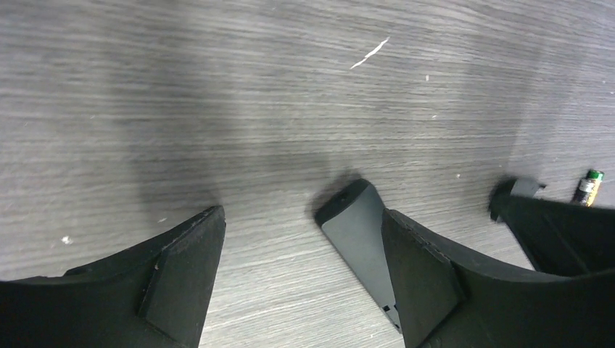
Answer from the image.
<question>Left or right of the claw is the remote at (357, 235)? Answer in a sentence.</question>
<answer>Measured against the claw, the remote at (357, 235) lies right.</answer>
